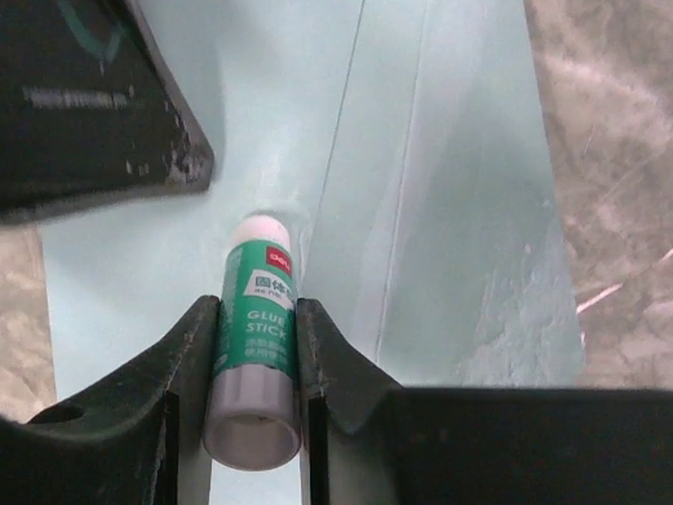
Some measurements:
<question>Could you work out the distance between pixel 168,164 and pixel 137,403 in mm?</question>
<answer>approx 80 mm</answer>
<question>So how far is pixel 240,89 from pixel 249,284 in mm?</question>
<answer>58 mm or so.</answer>
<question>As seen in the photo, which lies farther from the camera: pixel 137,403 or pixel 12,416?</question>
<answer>Probably pixel 12,416.</answer>
